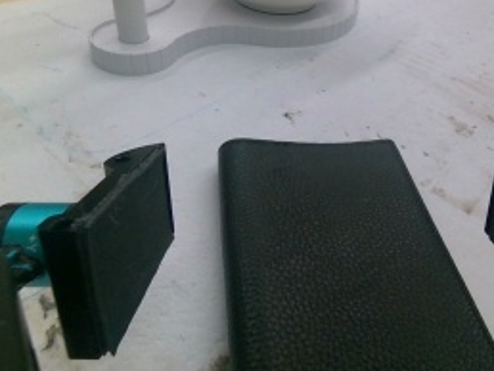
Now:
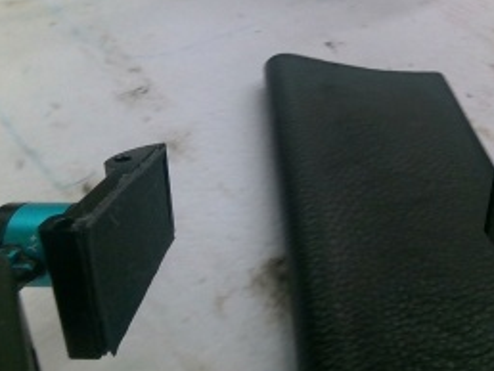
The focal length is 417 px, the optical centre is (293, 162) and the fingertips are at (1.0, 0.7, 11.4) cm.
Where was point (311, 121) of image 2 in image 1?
[257, 211]
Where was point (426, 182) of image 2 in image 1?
[369, 265]
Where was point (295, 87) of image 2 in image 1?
[244, 174]
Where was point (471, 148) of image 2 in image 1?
[418, 220]
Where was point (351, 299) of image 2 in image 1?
out of view
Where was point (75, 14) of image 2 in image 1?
[41, 112]
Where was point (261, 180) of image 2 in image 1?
[213, 272]
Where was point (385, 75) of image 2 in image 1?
[335, 148]
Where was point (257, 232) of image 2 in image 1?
[207, 329]
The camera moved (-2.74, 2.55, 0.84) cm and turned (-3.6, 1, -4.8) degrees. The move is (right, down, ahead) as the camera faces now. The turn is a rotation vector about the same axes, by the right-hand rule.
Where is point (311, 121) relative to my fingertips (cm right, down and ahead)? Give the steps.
Same point in image 1: (257, 211)
Lens distortion: small
Corrected for the turn = (257, 211) rotated by (3.6, -1, 4.8) degrees = (247, 181)
Parallax in x = 247 − 311 = -64 px
Pixels from centre = 247 − 293 = -46 px
Depth = (focal length × move right − pixels from centre × move ahead) ÷ parallax = (417 × (-2.74) − (-46) × 0.84) ÷ (-64) = (-1142.58 − (-38.64)) ÷ (-64) = -1103.94 ÷ (-64) = 17.2 cm
Right of the camera = (x − centre x) × depth ÷ focal length = (311 − 293) × 17.2 ÷ 417 = 0.7 cm
Down from the camera = (y − centre y) × depth ÷ focal length = (121 − 162) × 17.2 ÷ 417 = -1.7 cm
Offset = (right, down, depth) − fingertips = (0.7, -1.7, 17.2) − (1.0, 0.7, 11.4) = (-0.3, -2.4, 5.8) cm
Between the fingers? no
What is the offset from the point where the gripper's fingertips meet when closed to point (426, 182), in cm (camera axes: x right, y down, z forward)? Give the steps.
Same point in image 1: (369, 265)
Lens distortion: small
Corrected for the turn = (369, 265) rotated by (3.6, -1, 4.8) degrees = (353, 243)
Parallax in x = 353 − 426 = -73 px
Pixels from centre = 353 − 293 = 60 px
Depth = (focal length × move right − pixels from centre × move ahead) ÷ parallax = (417 × (-2.74) − 60 × 0.84) ÷ (-73) = (-1142.58 − 50.4) ÷ (-73) = -1192.98 ÷ (-73) = 16.3 cm
Right of the camera = (x − centre x) × depth ÷ focal length = (426 − 293) × 16.3 ÷ 417 = 5.2 cm
Down from the camera = (y − centre y) × depth ÷ focal length = (182 − 162) × 16.3 ÷ 417 = 0.8 cm
Offset = (right, down, depth) − fingertips = (5.2, 0.8, 16.3) − (1.0, 0.7, 11.4) = (4.2, 0.1, 4.9) cm
Between the fingers? no
